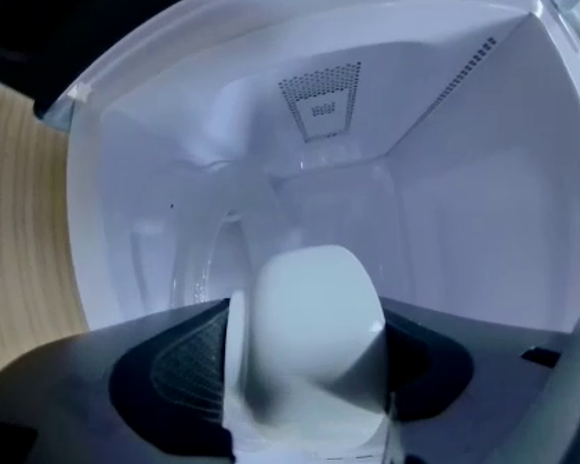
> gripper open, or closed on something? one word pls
Closed
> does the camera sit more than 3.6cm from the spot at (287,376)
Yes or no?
Yes.
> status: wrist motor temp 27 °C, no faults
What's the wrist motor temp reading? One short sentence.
The wrist motor temp is 27 °C.
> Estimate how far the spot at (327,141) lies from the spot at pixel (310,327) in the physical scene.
21.2cm
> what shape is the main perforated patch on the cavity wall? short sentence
It looks like a four-sided patch that tapers toward one end.
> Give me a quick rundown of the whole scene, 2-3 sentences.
The camera looks into a pale, box-like cavity with smooth walls and patches of small perforations. A smooth white object sits between dark finger pads at the bottom of the view. A strip of light wood-grain surface shows along the left edge.
